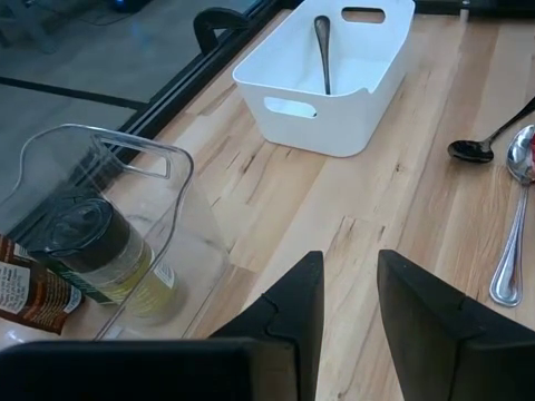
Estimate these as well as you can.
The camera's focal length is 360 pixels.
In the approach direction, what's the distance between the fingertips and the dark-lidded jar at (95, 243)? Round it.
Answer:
4in
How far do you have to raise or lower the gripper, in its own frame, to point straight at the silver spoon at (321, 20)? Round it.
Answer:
up by 5in
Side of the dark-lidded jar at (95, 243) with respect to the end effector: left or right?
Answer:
left
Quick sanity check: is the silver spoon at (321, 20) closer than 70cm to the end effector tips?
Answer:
yes
